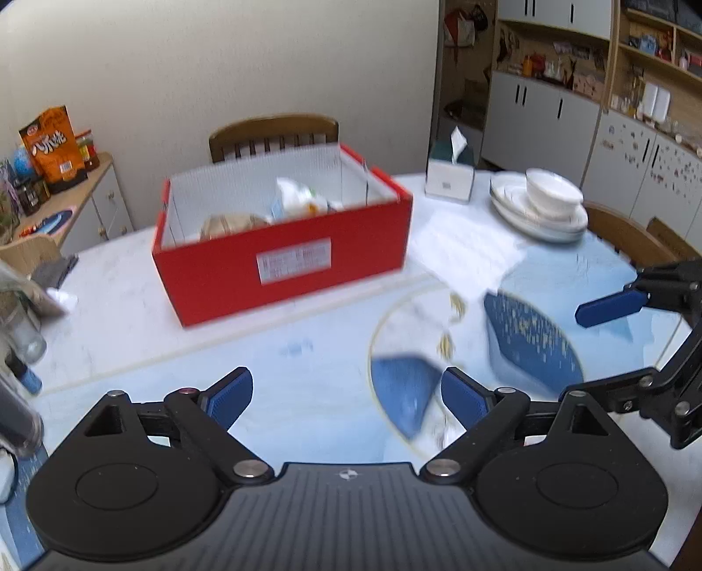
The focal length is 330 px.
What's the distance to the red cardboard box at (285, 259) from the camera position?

Roughly 33.6 cm

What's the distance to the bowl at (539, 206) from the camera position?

Roughly 47.7 cm

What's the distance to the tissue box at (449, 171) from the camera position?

Roughly 54.3 cm

